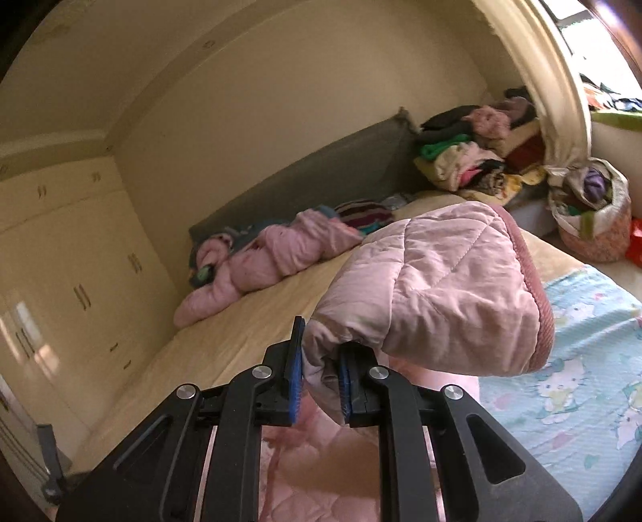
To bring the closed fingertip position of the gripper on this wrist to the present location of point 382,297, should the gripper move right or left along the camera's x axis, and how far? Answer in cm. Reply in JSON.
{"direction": "right", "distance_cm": 2.4}

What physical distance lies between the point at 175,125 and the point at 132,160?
0.771m

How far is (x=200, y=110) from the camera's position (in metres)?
1.831

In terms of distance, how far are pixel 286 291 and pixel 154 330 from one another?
1878 millimetres

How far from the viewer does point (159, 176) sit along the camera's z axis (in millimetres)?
2112

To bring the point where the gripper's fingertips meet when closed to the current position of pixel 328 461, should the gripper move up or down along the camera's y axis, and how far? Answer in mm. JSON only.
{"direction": "down", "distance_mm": 272}

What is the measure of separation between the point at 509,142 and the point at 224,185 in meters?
2.208

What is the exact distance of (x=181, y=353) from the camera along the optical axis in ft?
3.579

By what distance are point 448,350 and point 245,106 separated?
2314 millimetres

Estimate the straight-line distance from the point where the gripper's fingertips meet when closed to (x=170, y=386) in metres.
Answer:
1.036

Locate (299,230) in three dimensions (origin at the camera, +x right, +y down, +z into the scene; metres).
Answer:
(-0.104, -0.175, 1.269)

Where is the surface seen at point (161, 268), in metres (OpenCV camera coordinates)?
(-1.833, 0.055, 2.465)

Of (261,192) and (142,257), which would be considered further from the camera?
(142,257)

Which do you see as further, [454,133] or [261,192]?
[261,192]

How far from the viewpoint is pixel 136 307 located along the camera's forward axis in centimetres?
196.4

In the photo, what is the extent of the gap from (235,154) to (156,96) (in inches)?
53.73

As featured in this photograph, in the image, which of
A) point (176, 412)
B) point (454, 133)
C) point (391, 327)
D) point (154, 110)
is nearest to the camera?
point (176, 412)

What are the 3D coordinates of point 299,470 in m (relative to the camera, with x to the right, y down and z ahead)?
(-0.033, 0.335, 0.297)

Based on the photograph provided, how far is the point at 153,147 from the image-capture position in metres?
2.007

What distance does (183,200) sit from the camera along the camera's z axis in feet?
7.118

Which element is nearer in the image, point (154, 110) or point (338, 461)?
point (338, 461)

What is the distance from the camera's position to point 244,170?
1.976 m

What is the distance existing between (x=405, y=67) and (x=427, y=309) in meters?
2.235

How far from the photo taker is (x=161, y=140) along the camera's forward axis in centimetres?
197.5

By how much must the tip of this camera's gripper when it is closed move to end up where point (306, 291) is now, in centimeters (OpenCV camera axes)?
(-5.4, 7.8, 91.3)

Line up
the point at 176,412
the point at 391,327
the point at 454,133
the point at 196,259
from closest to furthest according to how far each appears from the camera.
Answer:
the point at 176,412, the point at 391,327, the point at 454,133, the point at 196,259

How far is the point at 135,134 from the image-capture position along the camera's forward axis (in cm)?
196.6
